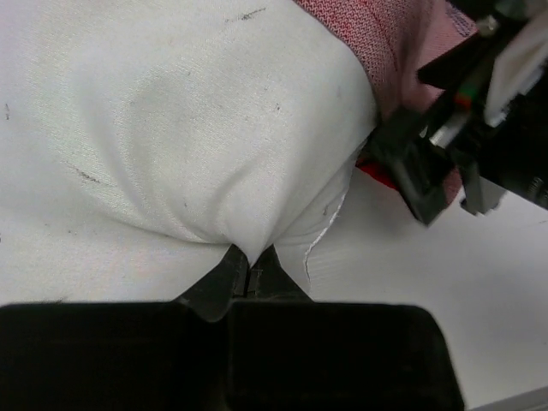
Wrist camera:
**Of the spot at (x=480, y=173) and the spot at (x=169, y=48), is the latter farther from the camera?**
yes

**what is distance of the spot at (x=121, y=111) to the camera
Report lengths in cm. Round it. Just the number.**
23

**Need to know if the spot at (x=336, y=276) is further from the camera than the spot at (x=479, y=88).**
yes

**What's the depth to the spot at (x=153, y=219)? Report lengths in cm. Round it. Just the number.**
26

**What distance is the spot at (x=231, y=123) from the camera at? Report lengths in cm. Round it. Just the number.**
22

